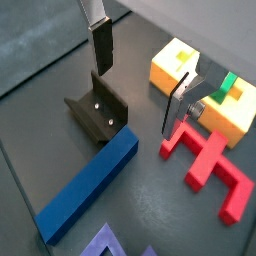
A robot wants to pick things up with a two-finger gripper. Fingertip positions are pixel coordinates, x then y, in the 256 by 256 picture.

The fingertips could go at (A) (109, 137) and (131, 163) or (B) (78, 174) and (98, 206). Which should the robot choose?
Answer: B

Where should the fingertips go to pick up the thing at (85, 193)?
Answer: [[92, 155], [98, 214]]

